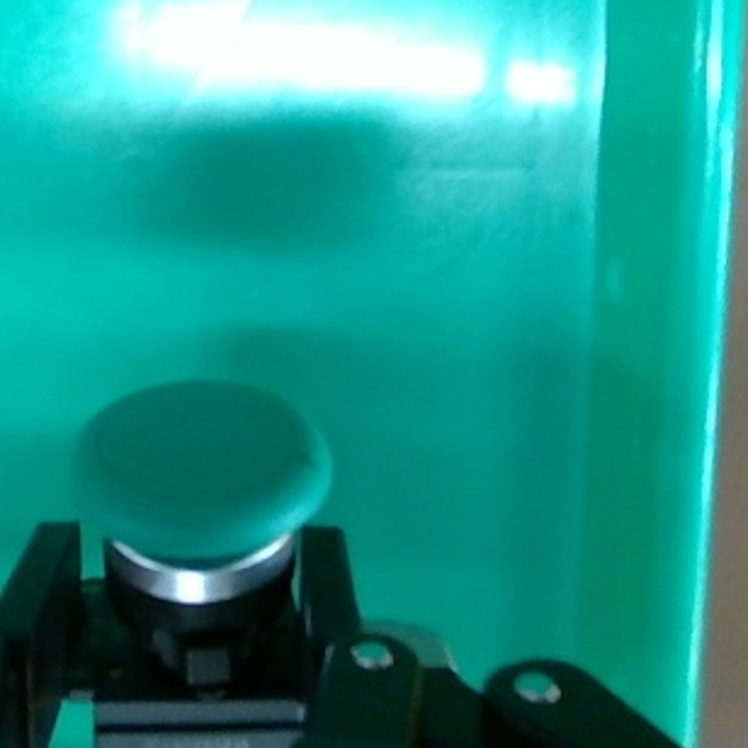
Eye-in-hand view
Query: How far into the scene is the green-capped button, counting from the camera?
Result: approximately 14.0cm
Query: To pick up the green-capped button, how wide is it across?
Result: approximately 3.8cm
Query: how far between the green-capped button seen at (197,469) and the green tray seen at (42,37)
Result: approximately 11.8cm
